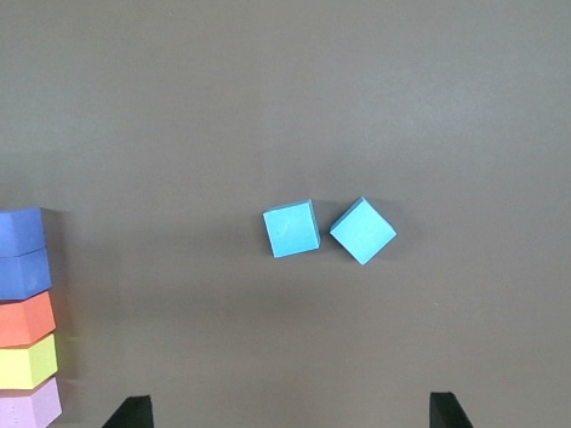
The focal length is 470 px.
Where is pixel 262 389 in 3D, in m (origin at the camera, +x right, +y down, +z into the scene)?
(-0.034, 0.264, 0.697)

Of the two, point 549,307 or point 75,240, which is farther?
point 75,240

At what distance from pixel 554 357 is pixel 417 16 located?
0.507 meters

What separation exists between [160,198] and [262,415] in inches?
14.04

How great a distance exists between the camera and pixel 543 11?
577mm

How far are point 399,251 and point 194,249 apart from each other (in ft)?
0.954

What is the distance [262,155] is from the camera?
0.652m

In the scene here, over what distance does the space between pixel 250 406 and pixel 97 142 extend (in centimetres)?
44.4

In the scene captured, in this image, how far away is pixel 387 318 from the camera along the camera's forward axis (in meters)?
0.657

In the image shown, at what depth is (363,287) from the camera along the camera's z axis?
2.154 ft

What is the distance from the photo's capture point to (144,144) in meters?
0.673

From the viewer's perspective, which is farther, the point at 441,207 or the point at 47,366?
the point at 47,366

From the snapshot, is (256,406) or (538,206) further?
(256,406)

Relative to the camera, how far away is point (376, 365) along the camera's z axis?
66.8 cm

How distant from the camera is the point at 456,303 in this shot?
25.22 inches

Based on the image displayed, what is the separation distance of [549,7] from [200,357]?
67.5 centimetres

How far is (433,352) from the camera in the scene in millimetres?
654

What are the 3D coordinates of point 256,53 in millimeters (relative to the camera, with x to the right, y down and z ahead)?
(-37, -212, 634)

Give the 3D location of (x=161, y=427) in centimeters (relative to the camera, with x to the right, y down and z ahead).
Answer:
(-19.1, 33.1, 73.0)

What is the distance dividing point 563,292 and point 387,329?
25.0 centimetres

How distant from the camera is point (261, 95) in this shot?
0.641 m
